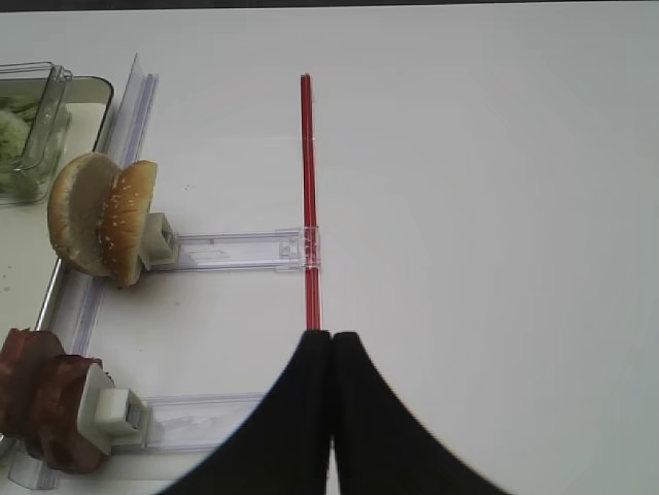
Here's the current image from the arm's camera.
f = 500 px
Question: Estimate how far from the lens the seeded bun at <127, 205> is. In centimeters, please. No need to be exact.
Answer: 33 cm

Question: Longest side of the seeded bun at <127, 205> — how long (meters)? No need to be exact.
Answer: 0.08 m

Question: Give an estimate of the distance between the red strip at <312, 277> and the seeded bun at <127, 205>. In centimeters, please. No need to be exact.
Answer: 15 cm

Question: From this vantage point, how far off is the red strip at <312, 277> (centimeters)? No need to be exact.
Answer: 39 cm

